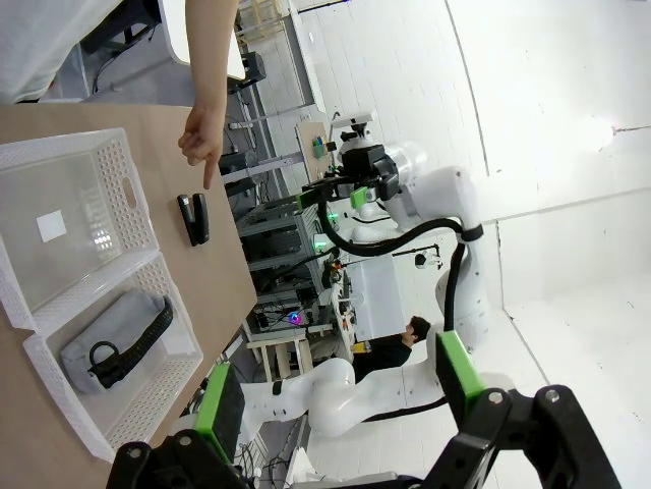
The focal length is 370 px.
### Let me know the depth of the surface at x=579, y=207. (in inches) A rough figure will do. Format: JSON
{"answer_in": 146}

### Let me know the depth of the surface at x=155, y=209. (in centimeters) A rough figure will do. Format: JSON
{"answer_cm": 69}

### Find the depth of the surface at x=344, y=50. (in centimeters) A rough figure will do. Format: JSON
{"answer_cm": 366}

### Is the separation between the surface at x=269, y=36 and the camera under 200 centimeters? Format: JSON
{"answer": false}

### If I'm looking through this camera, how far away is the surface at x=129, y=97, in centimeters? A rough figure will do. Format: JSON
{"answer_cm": 184}

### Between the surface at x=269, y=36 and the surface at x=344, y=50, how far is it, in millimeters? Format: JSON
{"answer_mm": 868}

